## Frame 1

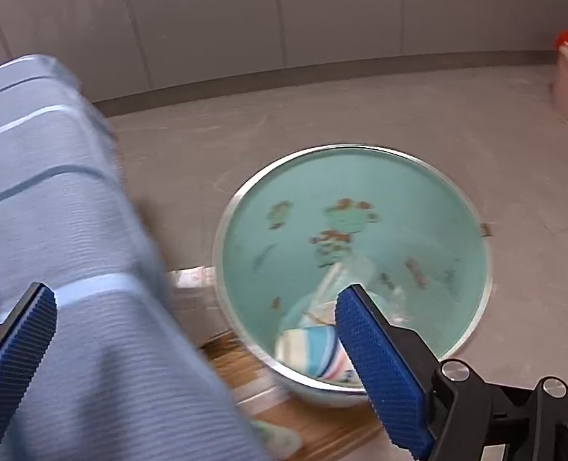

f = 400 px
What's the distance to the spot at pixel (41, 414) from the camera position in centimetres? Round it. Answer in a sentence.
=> The camera sees the spot at pixel (41, 414) at a depth of 12 cm.
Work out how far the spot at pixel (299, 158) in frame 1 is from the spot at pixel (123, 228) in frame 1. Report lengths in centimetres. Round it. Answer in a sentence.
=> The spot at pixel (299, 158) in frame 1 and the spot at pixel (123, 228) in frame 1 are 19 cm apart.
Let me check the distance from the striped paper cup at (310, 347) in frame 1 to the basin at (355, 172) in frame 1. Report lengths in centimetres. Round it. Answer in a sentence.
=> Taking depth into account, the striped paper cup at (310, 347) in frame 1 and the basin at (355, 172) in frame 1 are 17 cm apart.
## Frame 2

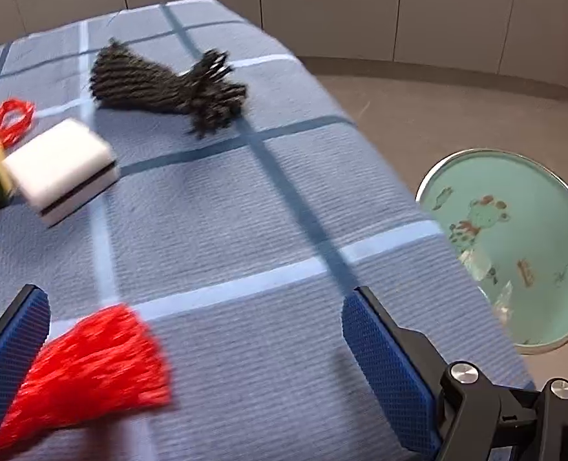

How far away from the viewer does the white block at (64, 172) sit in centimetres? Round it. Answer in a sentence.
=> The distance between the lens and the white block at (64, 172) is 20 cm.
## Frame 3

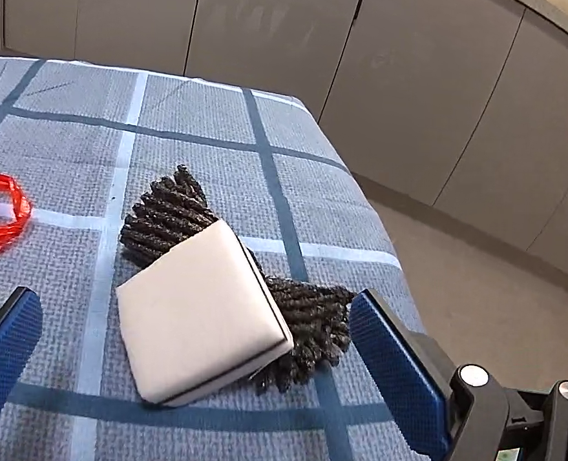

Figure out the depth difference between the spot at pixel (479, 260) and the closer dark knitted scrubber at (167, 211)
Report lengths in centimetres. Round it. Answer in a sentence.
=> The range offset of the spot at pixel (479, 260) beyond the dark knitted scrubber at (167, 211) is 102 cm.
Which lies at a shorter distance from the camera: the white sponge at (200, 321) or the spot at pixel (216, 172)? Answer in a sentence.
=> Weighing the white sponge at (200, 321) against the spot at pixel (216, 172) for camera distance, the nearer is the white sponge at (200, 321).
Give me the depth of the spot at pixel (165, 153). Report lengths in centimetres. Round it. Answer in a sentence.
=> The camera sees the spot at pixel (165, 153) at a depth of 27 cm.
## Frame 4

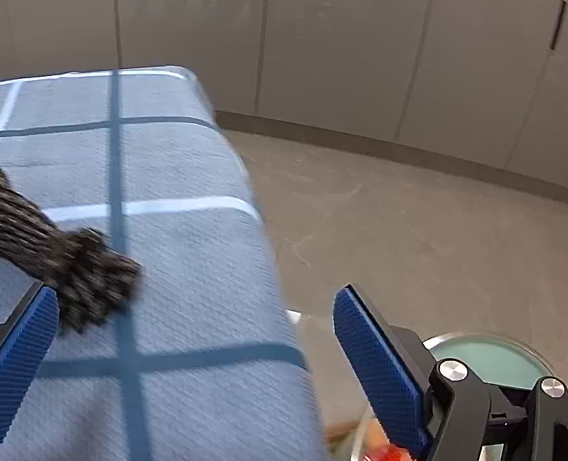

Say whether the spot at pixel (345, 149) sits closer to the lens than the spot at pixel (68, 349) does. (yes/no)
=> No.
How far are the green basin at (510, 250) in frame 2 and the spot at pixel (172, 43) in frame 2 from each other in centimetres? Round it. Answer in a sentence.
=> Measured in 3D, the distance from the green basin at (510, 250) in frame 2 to the spot at pixel (172, 43) in frame 2 is 48 cm.
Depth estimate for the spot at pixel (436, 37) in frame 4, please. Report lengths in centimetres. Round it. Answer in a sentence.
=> The distance between the lens and the spot at pixel (436, 37) in frame 4 is 91 cm.
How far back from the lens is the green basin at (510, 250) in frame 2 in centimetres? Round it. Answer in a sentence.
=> The distance between the camera and the green basin at (510, 250) in frame 2 comes out to 46 cm.
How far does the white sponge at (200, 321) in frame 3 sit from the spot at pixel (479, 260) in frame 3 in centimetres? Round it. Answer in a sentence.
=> The spot at pixel (479, 260) in frame 3 and the white sponge at (200, 321) in frame 3 are 126 cm apart.
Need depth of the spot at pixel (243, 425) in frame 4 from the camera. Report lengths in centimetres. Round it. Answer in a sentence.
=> Relative to the camera, the spot at pixel (243, 425) in frame 4 sits at a depth of 15 cm.
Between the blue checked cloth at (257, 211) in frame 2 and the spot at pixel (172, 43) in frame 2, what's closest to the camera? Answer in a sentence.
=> Of the spot at pixel (172, 43) in frame 2 and the blue checked cloth at (257, 211) in frame 2, the one nearer the lens is the blue checked cloth at (257, 211) in frame 2.
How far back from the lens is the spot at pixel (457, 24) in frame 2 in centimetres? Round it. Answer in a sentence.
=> Looking through the camera, the spot at pixel (457, 24) in frame 2 is about 106 cm away.
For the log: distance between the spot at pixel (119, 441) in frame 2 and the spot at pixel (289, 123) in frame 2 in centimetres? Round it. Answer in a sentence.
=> The distance separating the spot at pixel (119, 441) in frame 2 and the spot at pixel (289, 123) in frame 2 is roughly 22 cm.
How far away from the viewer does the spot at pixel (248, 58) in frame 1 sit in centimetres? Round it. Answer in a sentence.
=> Measured from the camera, the spot at pixel (248, 58) in frame 1 is 113 cm away.
